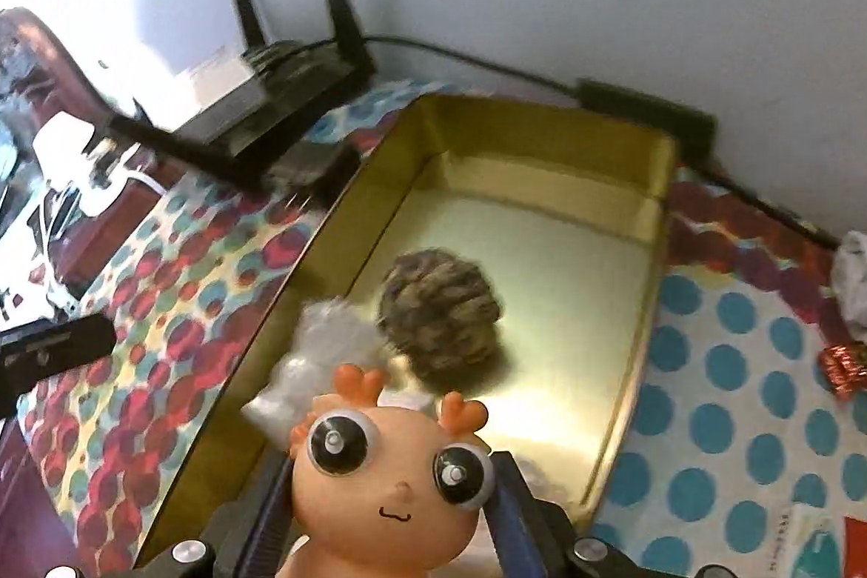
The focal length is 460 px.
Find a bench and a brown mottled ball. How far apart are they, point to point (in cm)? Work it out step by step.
Bench: at (731, 370), depth ~ 17.4 cm
Brown mottled ball: at (449, 310), depth ~ 17.4 cm
Offset across the image ~ 14.4 cm
Depth offset = 17.4 - 17.4 = 0.0 cm
Total distance = sqrt(offset across the image**2 + depth offset**2) = sqrt(14.4**2 + 0.0**2) = 14.4 cm
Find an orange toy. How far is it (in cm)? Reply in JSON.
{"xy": [383, 510], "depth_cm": 9.8}
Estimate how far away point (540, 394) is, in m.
0.196
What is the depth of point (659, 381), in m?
0.184
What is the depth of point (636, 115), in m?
0.240
